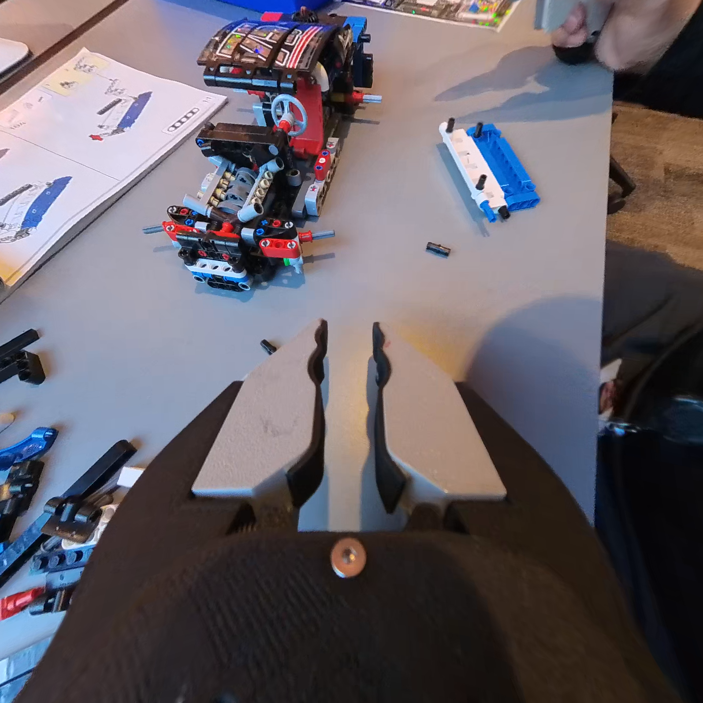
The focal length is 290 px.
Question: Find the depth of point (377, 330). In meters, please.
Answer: 0.123 meters.

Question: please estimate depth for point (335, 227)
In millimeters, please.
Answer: 217 millimeters.

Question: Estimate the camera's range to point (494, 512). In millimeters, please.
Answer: 60 millimeters.

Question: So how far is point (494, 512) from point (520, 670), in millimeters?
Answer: 24 millimeters.

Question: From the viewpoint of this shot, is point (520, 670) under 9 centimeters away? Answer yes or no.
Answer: Yes.

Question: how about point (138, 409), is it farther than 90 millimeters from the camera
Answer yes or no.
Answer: Yes.

